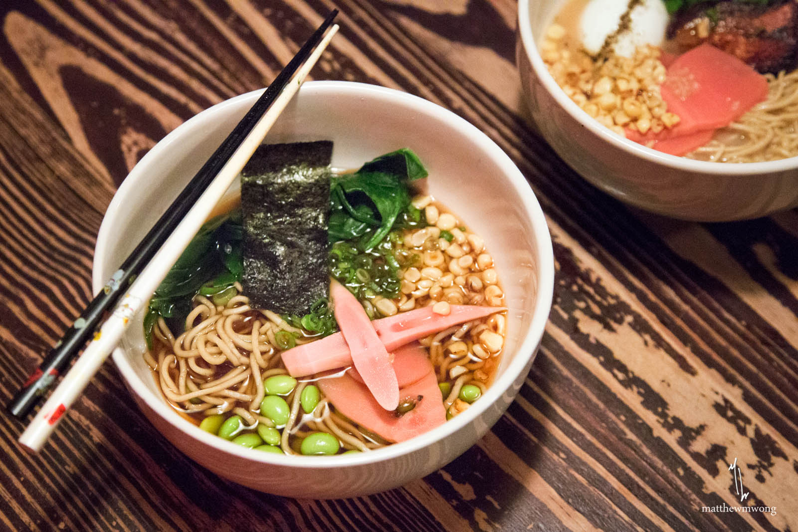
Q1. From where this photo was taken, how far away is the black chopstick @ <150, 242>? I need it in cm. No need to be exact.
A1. approximately 30 cm

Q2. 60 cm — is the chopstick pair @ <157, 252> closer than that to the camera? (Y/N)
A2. Y

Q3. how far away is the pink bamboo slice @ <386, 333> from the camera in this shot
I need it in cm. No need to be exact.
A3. approximately 36 cm

